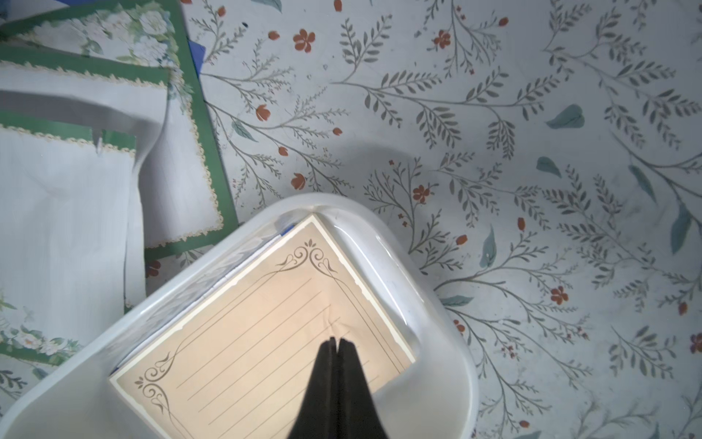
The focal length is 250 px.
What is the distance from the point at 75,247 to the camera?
0.590 feet

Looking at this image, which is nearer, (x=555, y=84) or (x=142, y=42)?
(x=142, y=42)

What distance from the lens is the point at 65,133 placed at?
0.160 metres

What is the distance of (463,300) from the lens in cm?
20.0

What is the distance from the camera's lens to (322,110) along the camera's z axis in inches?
7.49

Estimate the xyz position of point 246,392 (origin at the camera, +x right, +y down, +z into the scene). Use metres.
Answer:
(-0.070, 0.123, 0.183)

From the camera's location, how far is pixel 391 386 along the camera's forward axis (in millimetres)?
186

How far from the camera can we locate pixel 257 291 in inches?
7.09

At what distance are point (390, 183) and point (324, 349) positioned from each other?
0.453ft

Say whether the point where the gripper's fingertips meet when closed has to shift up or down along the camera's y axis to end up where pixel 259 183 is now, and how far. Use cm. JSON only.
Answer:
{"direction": "up", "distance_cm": 7.4}

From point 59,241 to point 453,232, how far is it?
0.297m

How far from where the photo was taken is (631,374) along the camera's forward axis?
0.682ft

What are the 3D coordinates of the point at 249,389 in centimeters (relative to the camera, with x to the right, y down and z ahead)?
(-6.7, 12.1, 18.3)

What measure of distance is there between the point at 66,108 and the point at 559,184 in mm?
382

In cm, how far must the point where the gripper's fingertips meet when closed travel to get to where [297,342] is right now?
10.3

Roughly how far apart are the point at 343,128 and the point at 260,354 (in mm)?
171

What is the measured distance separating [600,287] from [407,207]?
0.576ft

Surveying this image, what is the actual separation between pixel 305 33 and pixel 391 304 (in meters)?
0.204

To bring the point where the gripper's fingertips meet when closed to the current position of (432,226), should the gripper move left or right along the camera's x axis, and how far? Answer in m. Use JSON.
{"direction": "right", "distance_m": 0.073}

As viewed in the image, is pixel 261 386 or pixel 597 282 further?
pixel 597 282

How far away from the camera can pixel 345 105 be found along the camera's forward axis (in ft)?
0.627

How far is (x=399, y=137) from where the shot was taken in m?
0.194

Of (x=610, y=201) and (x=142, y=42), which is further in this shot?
(x=610, y=201)

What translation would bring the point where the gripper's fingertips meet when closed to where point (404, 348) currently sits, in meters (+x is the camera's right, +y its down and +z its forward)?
(0.048, 0.045, 0.093)

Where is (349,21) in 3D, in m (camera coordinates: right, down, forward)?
(0.007, -0.139, 0.189)
